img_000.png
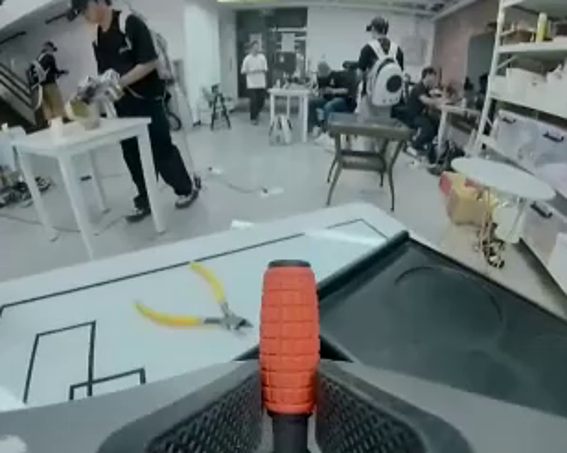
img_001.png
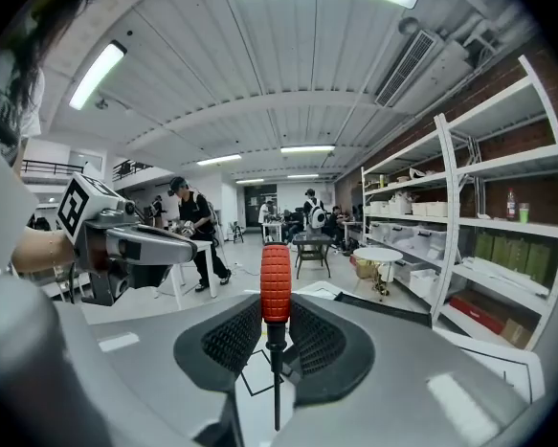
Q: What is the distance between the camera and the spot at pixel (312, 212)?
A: 115.2 in
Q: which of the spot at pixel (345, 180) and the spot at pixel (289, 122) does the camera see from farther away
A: the spot at pixel (345, 180)
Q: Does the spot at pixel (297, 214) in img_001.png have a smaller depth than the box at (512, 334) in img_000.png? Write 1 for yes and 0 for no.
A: 0
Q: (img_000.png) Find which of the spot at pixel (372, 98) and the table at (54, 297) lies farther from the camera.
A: the spot at pixel (372, 98)
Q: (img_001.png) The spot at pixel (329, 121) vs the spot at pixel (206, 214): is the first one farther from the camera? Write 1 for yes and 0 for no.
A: 1
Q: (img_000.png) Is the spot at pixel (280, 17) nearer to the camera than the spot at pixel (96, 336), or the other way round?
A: the spot at pixel (96, 336)
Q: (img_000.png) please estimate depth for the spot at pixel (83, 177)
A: 108.7 in
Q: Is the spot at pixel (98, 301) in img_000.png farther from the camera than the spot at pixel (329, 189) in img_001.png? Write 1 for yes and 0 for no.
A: 0
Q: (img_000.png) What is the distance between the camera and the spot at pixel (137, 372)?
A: 8.3 in
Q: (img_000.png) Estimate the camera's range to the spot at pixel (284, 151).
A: 141.1 in
